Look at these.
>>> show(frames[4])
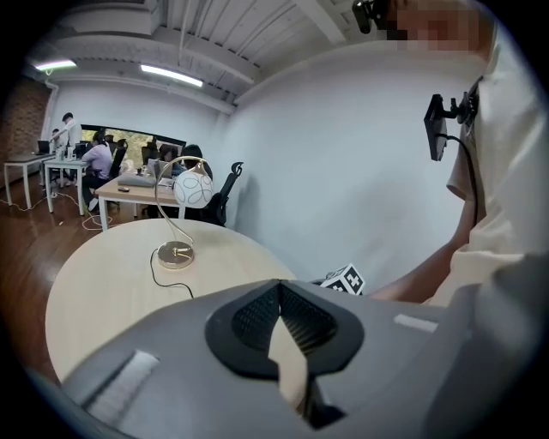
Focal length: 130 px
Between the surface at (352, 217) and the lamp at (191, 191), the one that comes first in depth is the lamp at (191, 191).
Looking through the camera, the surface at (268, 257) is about 724 millimetres away.
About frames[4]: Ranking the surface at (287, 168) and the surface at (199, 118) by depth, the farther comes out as the surface at (199, 118).
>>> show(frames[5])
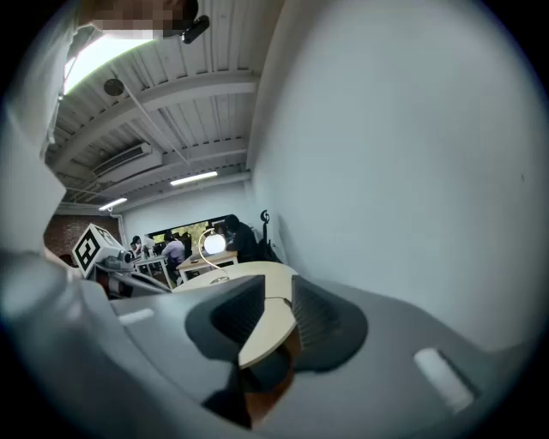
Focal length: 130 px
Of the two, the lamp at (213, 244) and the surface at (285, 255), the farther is the surface at (285, 255).
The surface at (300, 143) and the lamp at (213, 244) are 990 millimetres apart.
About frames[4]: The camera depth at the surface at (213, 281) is 433 millimetres.
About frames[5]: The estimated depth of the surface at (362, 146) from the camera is 474 millimetres.
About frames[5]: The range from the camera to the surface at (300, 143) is 952 millimetres.
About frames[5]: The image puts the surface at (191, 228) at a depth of 3987 millimetres.
